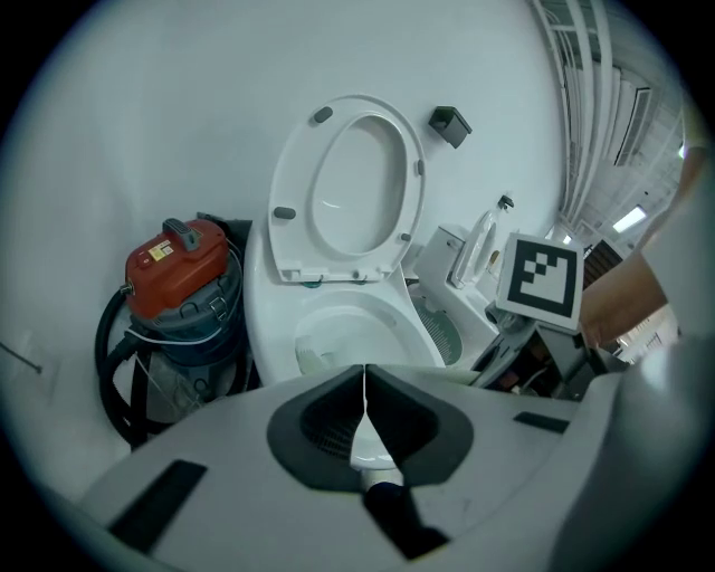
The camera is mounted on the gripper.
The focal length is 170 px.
### The spot at (342, 161) is how far from the camera? A rough figure will do. Answer in a sentence.
The range from the camera to the spot at (342, 161) is 0.29 meters.

### Now find how far the spot at (288, 297) is from the spot at (320, 232). A rough figure will do. Answer in a sentence.
The straight-line distance between the spot at (320, 232) and the spot at (288, 297) is 0.15 meters.

### am i right that the spot at (217, 189) is further from camera than the spot at (320, 232)
Yes

### How far away does the spot at (288, 297) sit from the point where this was shot? A rough figure will do. Answer in a sentence.
The range from the camera to the spot at (288, 297) is 0.34 meters.

### Camera-to-spot at (380, 337) range? A rough figure will do. Answer in a sentence.
From the lens, the spot at (380, 337) is about 0.48 meters away.

